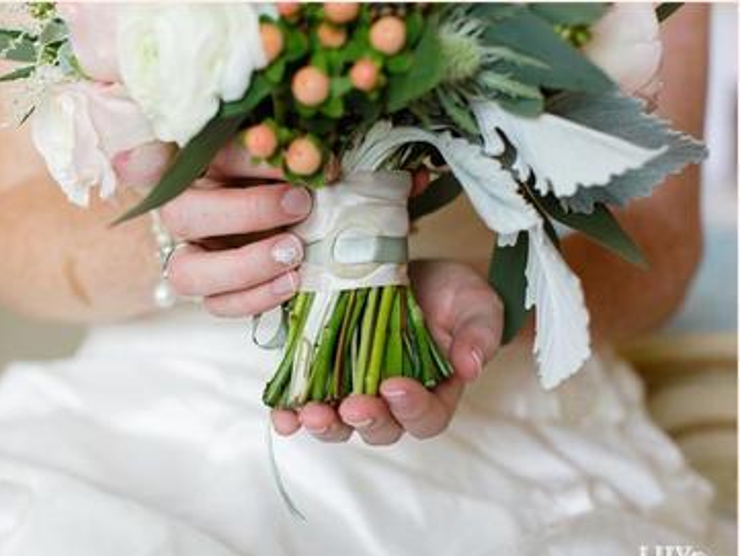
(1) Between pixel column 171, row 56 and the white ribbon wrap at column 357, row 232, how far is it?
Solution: approx. 11.1 centimetres
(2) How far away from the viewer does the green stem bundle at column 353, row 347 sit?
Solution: approx. 71.9 centimetres
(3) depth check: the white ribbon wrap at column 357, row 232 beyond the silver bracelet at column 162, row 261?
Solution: no
